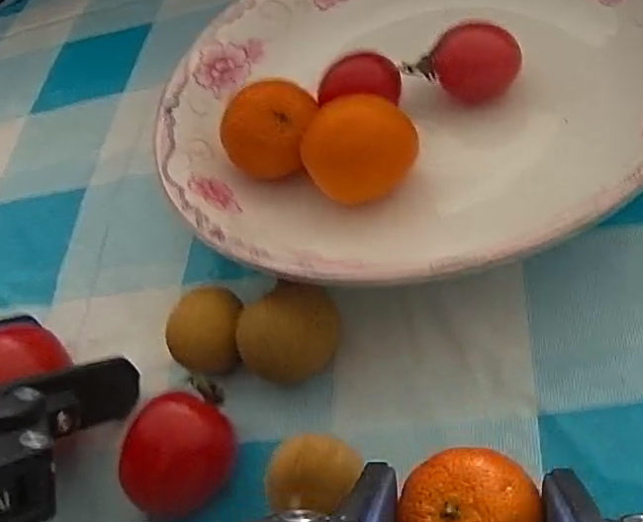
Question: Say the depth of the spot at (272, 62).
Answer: Estimated at 0.283 m.

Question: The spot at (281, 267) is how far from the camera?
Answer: Its depth is about 0.194 m.

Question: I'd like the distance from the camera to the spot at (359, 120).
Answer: Close to 0.216 m.

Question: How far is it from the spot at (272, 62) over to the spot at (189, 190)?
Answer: They're about 0.079 m apart.

